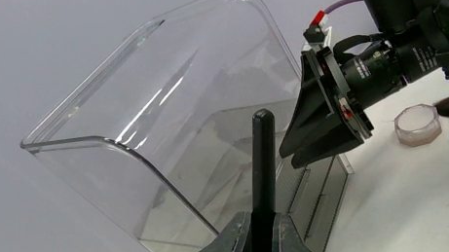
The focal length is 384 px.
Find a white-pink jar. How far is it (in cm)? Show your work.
Location: (417, 122)
Endpoints: (394, 130), (439, 121)
Apparent size = sqrt((439 - 394)**2 + (130 - 121)**2) = 46 px
Real size ~ 6.5 cm
Distance from the camera = focal length * real size / apparent size = 384 * 6.5 / 46 = 54.3 cm
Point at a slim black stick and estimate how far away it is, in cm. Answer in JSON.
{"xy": [262, 176], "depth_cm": 13.9}
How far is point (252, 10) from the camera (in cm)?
43.9
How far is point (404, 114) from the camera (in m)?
0.596
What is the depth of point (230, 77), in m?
0.434
